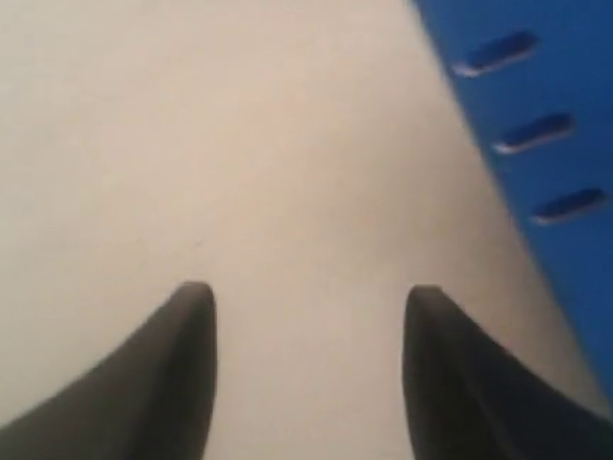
The distance between the lens and the surface at (3,176) is 22.3 centimetres.
The distance from the surface at (356,129) to the surface at (43,351) is 11.7 centimetres.
The surface at (81,154) and the surface at (3,176) sit about 2.4 centimetres from each other.
In this image, the depth of the surface at (291,102) is roughly 23.0 centimetres.
A straight line from the surface at (88,13) to the surface at (480,159) would be 14.1 centimetres long.
